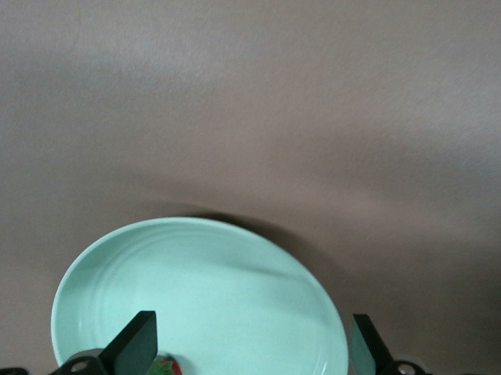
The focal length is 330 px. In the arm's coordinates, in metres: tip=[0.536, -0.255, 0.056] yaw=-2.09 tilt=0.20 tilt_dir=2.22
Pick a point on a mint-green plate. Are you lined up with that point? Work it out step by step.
Mint-green plate: at (255, 298)
Spot straight below the gripper: (265, 279)
Error right in the picture ≈ -0.007 m
Error up in the picture ≈ -0.016 m
Picture right, in the arm's axes = (cos(yaw), sin(yaw)) = (cos(-2.09), sin(-2.09)) = (-0.496, -0.868)
Picture up, in the arm's axes = (-sin(yaw), cos(yaw)) = (0.868, -0.496)
Move = error right · picture right + error up · picture up = -0.007 · (-0.496, -0.868) + (-0.016) · (0.868, -0.496) = (-0.010, 0.014) m
Goal = tip + move = (0.536, -0.255) + (-0.010, 0.014) = (0.526, -0.241) m
Distance to move = √((-0.010)² + 0.014²) = 0.017 m
Lined up (within 0.02 m)? 0.017 < 0.02, so yes
